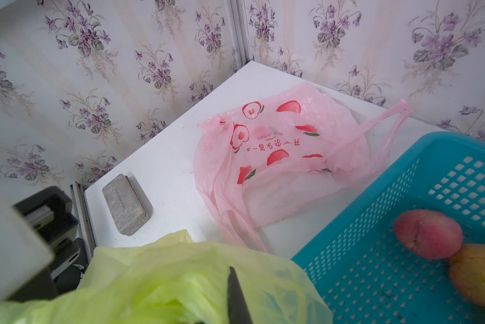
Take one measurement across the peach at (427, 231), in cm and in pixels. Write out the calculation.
Actual size ≈ 6.1 cm
Edges: (424, 257), (431, 211)
Size in pixels = √((431 - 424)² + (257 - 211)²) = 47 px
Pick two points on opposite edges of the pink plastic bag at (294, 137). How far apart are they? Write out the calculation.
Actual size ≈ 27.9 cm
Edges: (268, 97), (332, 193)
Size in pixels = √((332 - 268)² + (193 - 97)²) = 115 px
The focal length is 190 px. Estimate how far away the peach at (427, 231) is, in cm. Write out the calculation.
Depth = focal length × actual size / size in pixels = 190 × 6.1 / 47 = 24.7 cm
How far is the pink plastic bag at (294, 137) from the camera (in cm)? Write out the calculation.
Depth = focal length × actual size / size in pixels = 190 × 27.9 / 115 = 46.1 cm
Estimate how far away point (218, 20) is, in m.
0.627
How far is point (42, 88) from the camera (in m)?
0.462
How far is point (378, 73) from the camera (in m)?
0.441
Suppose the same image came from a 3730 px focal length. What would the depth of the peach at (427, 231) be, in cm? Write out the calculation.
Depth = focal length × actual size / size in pixels = 3730 × 6.1 / 47 = 484.1 cm
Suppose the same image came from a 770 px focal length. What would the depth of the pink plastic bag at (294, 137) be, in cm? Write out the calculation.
Depth = focal length × actual size / size in pixels = 770 × 27.9 / 115 = 186.8 cm
